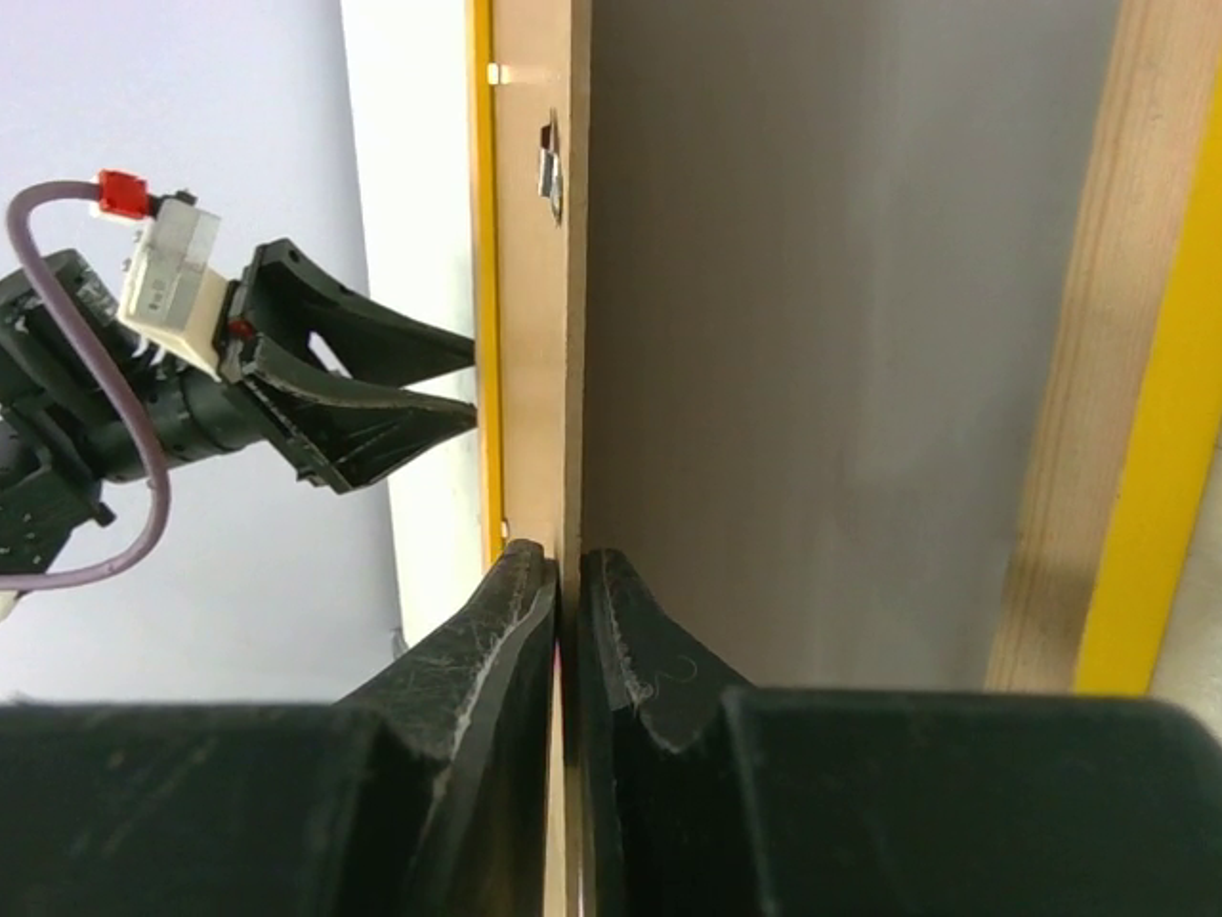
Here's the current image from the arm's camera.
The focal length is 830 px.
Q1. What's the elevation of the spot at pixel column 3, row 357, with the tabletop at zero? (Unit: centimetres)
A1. 22.3

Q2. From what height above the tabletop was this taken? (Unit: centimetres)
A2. 13.1

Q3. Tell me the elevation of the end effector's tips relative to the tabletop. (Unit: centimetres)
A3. 7.8

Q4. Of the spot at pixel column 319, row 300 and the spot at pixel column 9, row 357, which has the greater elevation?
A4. spot at pixel column 9, row 357

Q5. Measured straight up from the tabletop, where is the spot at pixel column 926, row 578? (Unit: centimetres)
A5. 0.0

